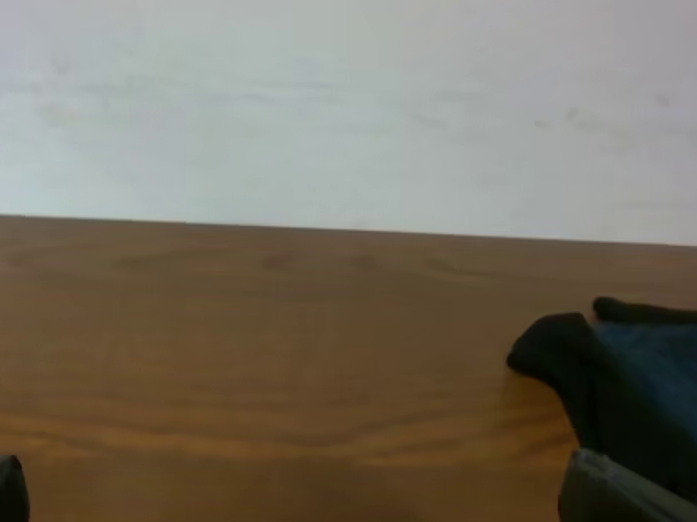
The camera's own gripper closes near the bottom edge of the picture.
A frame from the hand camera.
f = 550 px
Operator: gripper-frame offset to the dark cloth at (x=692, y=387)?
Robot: Right: 247 mm / down: 116 mm / forward: 208 mm
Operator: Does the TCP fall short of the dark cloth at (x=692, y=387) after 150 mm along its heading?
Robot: Yep
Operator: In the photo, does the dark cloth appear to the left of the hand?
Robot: Nope
